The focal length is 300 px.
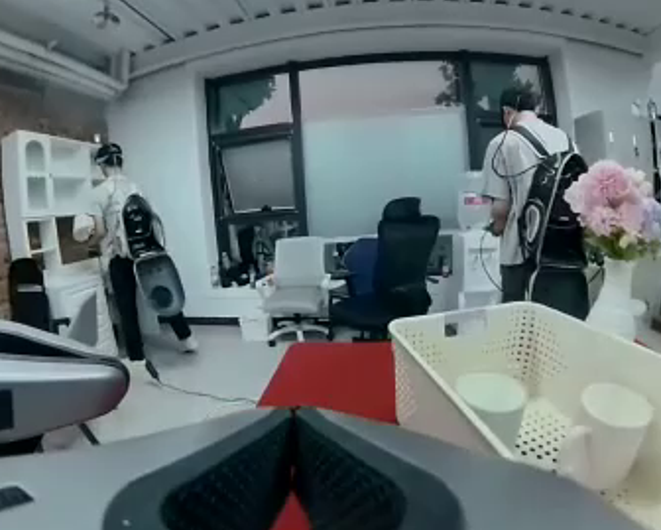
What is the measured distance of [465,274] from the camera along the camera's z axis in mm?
2216

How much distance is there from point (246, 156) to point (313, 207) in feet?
2.893

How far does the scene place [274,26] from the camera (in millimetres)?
2217

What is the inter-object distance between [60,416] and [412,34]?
310.2cm

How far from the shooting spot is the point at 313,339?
2.450 m

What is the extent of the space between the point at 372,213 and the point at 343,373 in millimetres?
2465

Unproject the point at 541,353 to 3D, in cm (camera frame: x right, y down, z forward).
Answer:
(32.2, 13.3, 39.8)

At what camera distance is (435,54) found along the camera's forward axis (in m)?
2.511

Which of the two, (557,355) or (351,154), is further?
(351,154)

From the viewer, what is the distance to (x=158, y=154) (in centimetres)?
257.0

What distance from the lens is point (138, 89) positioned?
2.458m

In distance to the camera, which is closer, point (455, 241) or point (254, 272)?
point (455, 241)

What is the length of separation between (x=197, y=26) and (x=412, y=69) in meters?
2.096

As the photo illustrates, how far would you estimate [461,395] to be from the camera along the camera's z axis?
0.303 meters

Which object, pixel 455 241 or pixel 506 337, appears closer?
pixel 506 337

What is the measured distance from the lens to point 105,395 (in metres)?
0.113

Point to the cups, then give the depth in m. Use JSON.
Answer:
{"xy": [490, 402], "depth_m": 0.278}

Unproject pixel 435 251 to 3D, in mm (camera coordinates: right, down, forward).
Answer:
(1048, -135, 2907)
